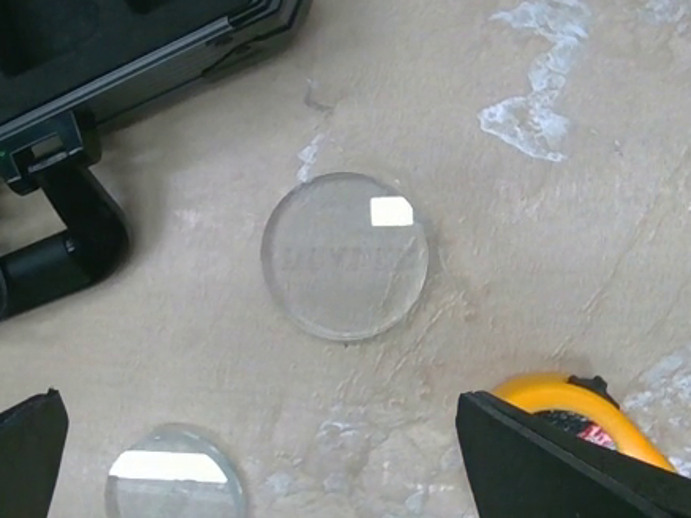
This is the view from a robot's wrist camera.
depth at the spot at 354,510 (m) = 0.273
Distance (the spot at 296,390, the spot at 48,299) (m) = 0.108
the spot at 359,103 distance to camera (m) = 0.264
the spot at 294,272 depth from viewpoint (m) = 0.266
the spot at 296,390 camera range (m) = 0.274
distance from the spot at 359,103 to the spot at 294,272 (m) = 0.070
